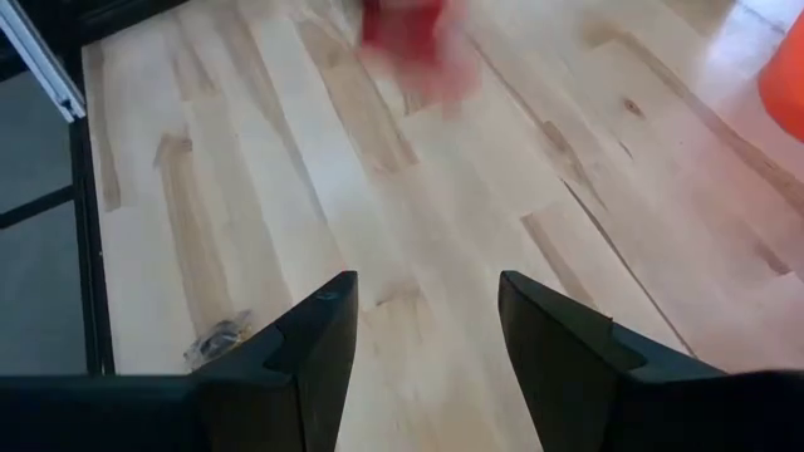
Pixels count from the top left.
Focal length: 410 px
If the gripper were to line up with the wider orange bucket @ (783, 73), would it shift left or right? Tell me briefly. Right!
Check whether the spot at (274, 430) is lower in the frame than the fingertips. Yes.
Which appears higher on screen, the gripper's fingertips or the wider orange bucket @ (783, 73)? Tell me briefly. The wider orange bucket @ (783, 73) is higher in the photo.
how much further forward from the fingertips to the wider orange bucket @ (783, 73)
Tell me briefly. 21.1 cm.
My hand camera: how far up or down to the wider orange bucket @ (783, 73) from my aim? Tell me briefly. Around 5.6 cm up, I think.
